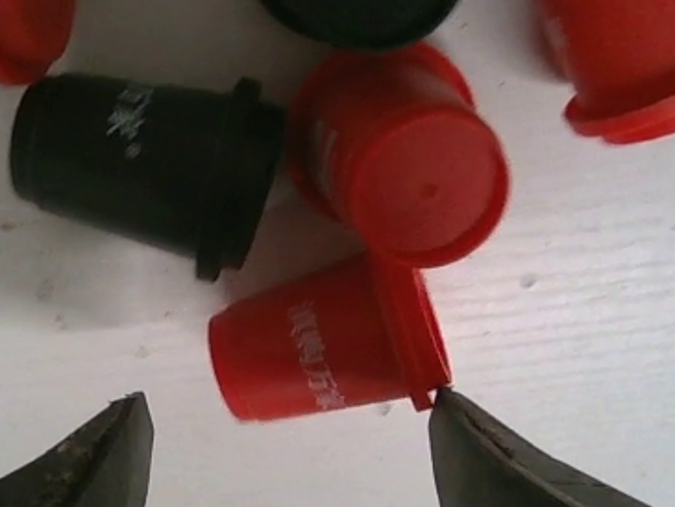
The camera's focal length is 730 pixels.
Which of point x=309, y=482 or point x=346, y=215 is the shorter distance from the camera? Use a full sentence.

Between point x=309, y=482 and point x=346, y=215, the lens is nearest to point x=346, y=215.

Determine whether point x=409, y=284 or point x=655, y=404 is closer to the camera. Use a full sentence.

Between point x=655, y=404 and point x=409, y=284, the nearer to the camera turns out to be point x=409, y=284.

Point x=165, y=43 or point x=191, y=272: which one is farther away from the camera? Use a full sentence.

Out of point x=165, y=43 and point x=191, y=272, the one further from the camera is point x=191, y=272.

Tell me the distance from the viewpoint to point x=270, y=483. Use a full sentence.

From the lens, point x=270, y=483 is about 18.6 cm away.

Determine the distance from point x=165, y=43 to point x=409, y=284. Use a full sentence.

Point x=165, y=43 and point x=409, y=284 sit about 6.4 cm from each other.

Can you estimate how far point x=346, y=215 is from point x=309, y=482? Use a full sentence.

From point x=309, y=482 to point x=346, y=215 it is 9.8 cm.

